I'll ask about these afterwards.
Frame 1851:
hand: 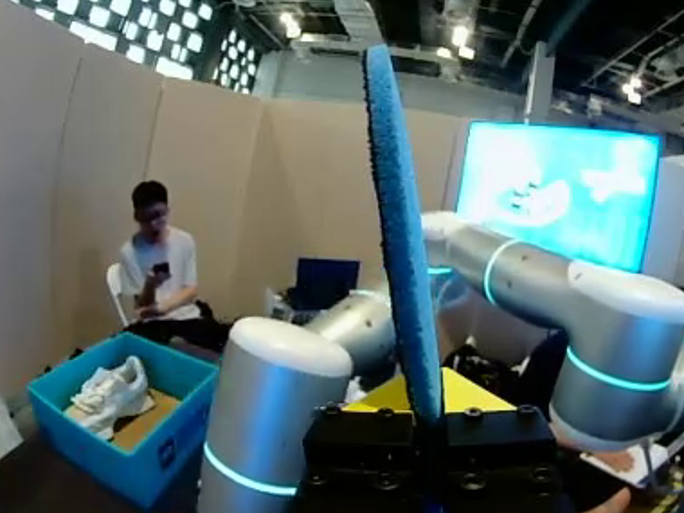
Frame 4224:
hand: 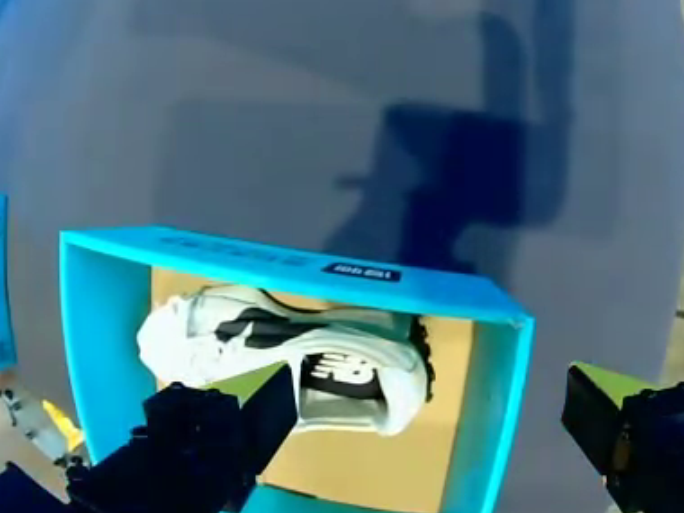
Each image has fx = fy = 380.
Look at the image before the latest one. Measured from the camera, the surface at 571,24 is 12 feet away.
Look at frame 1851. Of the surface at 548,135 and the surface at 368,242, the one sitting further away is the surface at 368,242.
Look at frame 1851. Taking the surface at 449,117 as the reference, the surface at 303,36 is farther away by 14 feet.
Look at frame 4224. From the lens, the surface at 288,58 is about 1 foot away.
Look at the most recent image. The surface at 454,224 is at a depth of 1 foot.
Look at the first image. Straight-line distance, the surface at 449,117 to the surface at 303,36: 19 feet.
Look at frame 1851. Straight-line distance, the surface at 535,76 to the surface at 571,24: 4 feet.
